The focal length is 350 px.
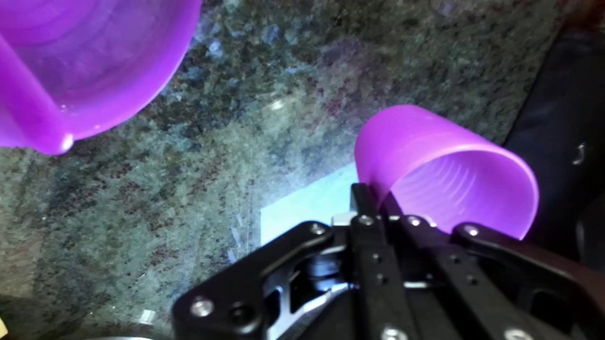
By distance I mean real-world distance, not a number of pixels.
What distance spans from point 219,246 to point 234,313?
0.22 metres

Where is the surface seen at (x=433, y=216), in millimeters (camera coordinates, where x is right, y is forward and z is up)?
(74, 202, -26)

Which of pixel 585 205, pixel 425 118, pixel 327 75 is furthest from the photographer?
pixel 585 205

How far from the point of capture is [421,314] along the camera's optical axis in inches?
3.37

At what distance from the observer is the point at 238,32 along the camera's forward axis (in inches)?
8.41

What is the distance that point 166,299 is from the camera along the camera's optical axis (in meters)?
0.32

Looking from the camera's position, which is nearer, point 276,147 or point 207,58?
point 207,58

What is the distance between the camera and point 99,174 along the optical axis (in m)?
0.25

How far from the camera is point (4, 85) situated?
0.15m

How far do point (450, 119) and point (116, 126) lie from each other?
0.781 ft

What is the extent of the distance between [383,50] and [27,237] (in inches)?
11.92

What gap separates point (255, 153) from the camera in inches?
10.14

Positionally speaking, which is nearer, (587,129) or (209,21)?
(209,21)

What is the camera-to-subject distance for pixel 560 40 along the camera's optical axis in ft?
0.77

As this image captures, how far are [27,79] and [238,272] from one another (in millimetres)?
130

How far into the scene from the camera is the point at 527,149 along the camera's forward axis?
0.28 m

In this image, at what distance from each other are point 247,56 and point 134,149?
10.4 cm

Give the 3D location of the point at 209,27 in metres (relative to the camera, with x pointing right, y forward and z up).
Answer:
(-0.058, 0.210, 0.088)

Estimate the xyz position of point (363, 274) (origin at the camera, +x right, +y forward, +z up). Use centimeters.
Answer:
(1.5, 9.1, -2.7)

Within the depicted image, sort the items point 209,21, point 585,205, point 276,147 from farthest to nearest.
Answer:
point 585,205, point 276,147, point 209,21

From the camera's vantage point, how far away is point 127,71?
16.9 cm

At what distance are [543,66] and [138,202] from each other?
1.028 feet

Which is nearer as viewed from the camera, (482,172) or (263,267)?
(263,267)
